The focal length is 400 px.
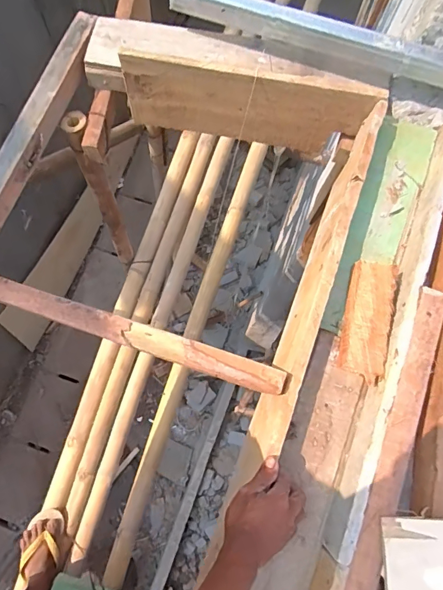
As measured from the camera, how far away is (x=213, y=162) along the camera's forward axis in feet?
4.627

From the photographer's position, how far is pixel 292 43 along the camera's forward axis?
2.374ft

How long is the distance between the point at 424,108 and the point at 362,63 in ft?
0.480

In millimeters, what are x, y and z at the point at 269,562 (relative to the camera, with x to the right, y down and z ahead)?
(68, 385, 555)

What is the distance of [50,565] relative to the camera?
95.4 cm

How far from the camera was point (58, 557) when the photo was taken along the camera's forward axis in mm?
966

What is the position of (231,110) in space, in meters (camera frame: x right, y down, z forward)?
(0.016, -0.345, 0.770)

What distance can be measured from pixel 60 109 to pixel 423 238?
2.202 ft

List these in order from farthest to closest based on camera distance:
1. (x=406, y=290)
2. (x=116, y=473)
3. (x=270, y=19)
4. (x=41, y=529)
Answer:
(x=116, y=473) → (x=41, y=529) → (x=270, y=19) → (x=406, y=290)

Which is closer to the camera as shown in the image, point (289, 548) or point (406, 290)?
point (289, 548)

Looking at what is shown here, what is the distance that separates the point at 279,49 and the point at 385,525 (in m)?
0.781

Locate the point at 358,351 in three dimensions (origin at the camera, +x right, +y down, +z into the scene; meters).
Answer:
(0.201, 0.085, 0.595)

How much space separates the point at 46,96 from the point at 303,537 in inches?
33.25

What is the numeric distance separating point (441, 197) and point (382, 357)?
0.277 metres

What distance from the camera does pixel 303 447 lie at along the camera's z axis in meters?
0.578

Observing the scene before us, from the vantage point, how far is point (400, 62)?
69.8cm

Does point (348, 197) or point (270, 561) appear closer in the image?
point (270, 561)

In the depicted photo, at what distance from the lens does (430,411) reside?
0.584 metres

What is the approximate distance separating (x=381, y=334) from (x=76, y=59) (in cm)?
72.1

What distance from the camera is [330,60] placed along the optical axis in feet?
2.426

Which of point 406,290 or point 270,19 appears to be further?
point 270,19

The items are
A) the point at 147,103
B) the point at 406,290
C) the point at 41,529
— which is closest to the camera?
the point at 406,290

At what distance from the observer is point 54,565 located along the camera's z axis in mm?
957
